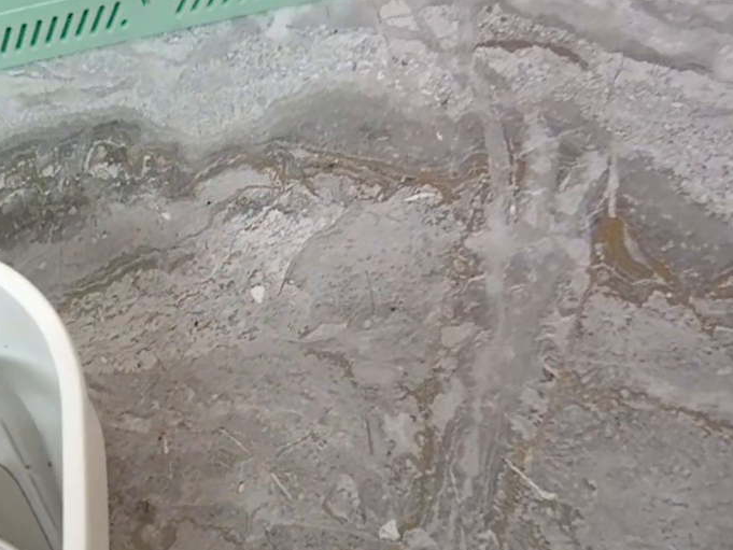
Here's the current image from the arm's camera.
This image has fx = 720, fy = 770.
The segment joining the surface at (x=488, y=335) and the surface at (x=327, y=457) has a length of 0.066 metres.
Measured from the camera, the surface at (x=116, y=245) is 0.260 metres away.
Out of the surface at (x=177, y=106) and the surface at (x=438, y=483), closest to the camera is the surface at (x=438, y=483).
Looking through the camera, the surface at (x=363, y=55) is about 0.296 metres away.
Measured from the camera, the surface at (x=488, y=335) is 0.252 metres away.
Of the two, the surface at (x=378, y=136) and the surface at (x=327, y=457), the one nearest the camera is the surface at (x=327, y=457).
